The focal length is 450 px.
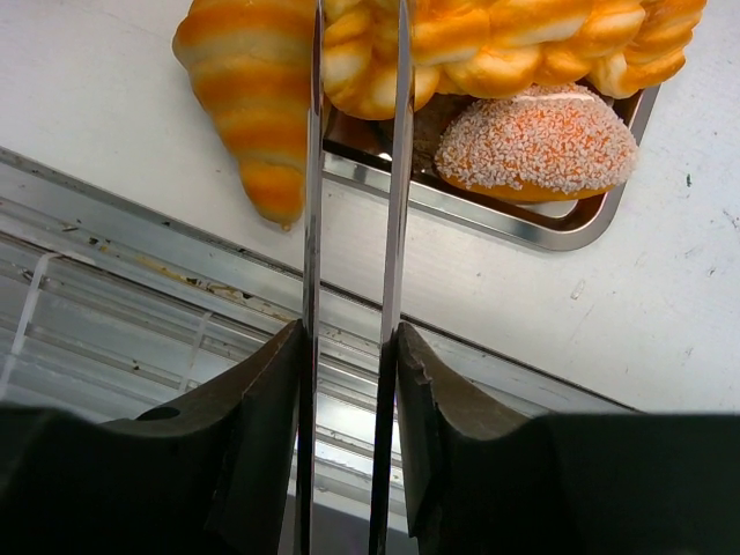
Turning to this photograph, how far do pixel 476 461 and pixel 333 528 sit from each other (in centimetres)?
29.4

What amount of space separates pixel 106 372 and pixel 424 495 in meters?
0.26

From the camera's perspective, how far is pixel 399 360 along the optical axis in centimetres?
13.3

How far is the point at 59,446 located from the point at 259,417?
0.05m

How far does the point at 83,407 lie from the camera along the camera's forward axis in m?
0.28

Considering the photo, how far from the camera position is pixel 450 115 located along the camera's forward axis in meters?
0.25

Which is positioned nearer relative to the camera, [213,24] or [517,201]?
[213,24]

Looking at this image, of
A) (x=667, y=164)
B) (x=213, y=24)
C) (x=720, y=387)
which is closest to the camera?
(x=213, y=24)

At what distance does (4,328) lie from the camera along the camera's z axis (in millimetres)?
269

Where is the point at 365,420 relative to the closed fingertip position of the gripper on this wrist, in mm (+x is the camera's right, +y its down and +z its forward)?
(3, 72, 147)

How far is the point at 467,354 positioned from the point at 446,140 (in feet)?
0.45

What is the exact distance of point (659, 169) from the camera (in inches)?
11.49

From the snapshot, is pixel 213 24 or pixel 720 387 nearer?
pixel 213 24

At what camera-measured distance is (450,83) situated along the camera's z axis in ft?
0.69

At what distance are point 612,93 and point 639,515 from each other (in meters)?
0.27

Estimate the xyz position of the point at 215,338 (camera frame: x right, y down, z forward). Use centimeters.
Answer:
(-9.7, 3.4, 28.4)

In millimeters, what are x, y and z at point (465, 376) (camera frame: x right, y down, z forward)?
(63, 61, 300)

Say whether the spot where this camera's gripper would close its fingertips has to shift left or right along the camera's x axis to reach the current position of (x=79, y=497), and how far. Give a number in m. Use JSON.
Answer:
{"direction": "left", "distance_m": 0.020}

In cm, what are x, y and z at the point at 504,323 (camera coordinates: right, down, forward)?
(8.7, 2.5, 29.4)

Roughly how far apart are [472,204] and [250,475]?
0.750 ft

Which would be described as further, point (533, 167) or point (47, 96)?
point (47, 96)

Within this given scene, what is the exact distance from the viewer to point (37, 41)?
25.3 cm

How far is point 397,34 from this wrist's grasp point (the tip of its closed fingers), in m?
0.13

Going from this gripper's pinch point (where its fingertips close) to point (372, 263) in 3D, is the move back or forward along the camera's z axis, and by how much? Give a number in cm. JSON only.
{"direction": "forward", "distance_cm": 13.3}

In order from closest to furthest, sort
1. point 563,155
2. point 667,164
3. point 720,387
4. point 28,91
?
point 563,155 < point 28,91 < point 667,164 < point 720,387

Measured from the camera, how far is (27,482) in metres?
0.03

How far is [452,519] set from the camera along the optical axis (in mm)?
66
